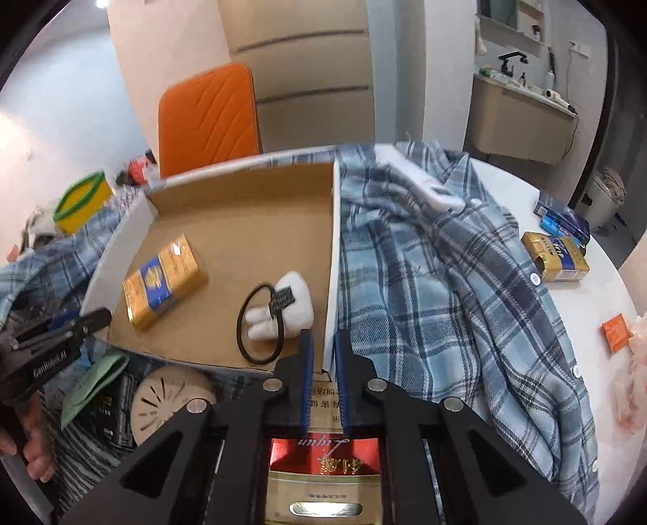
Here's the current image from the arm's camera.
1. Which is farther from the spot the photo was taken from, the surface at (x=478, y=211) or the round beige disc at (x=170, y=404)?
The surface at (x=478, y=211).
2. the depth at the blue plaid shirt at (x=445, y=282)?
Roughly 18 centimetres.
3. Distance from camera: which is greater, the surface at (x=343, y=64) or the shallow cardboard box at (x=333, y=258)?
The surface at (x=343, y=64).
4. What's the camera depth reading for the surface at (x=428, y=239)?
Roughly 21 centimetres.
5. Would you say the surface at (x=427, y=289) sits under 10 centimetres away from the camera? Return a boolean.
False
